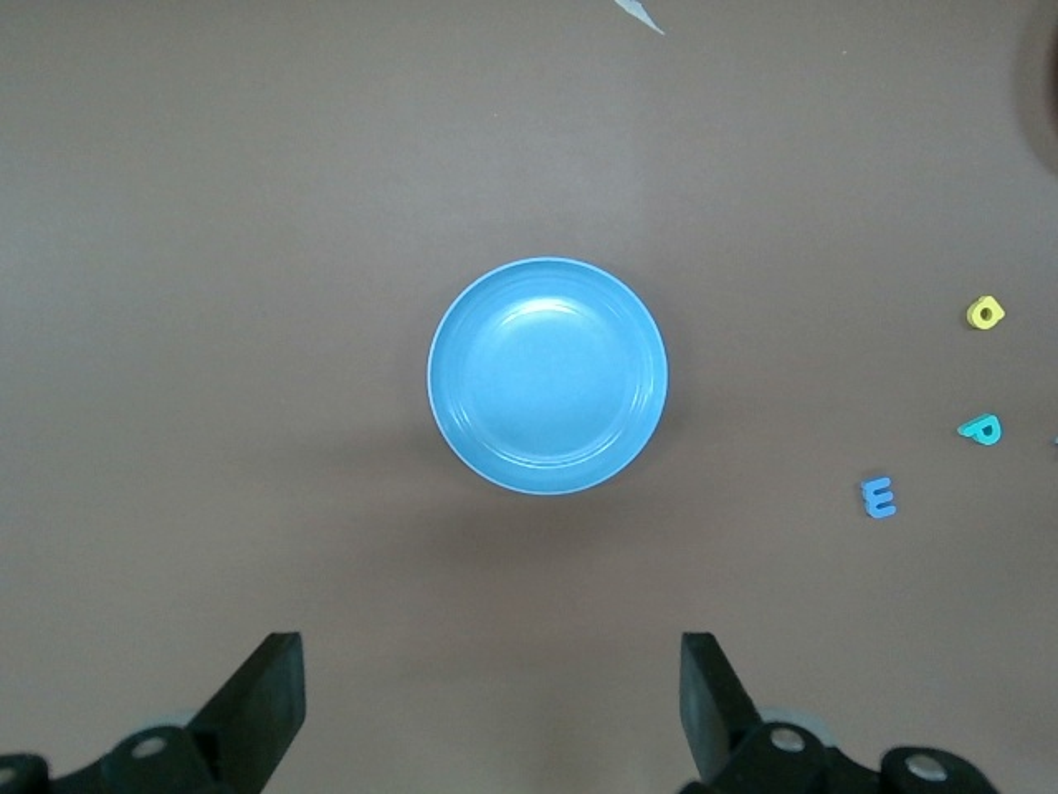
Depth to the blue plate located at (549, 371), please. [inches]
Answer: 21.5
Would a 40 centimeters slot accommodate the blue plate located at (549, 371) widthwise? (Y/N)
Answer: Y
